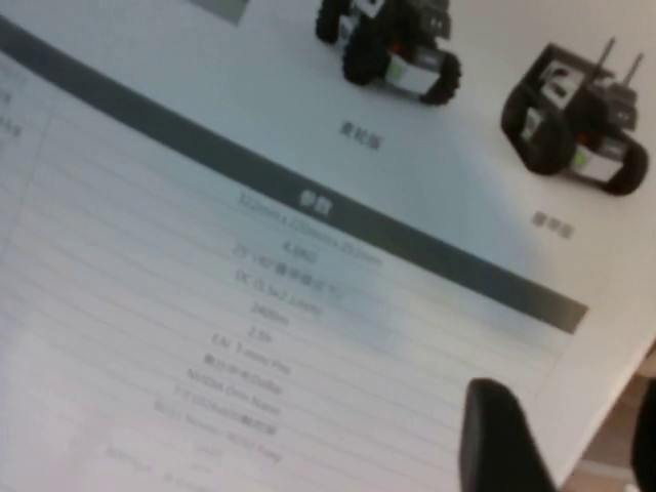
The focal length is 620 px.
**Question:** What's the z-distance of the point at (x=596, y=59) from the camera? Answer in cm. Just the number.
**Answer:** 12.4

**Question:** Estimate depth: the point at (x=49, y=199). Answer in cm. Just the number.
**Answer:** 14.3

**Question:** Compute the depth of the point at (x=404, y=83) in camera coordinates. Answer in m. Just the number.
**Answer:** 0.128

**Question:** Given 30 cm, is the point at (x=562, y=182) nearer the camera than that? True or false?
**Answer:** true

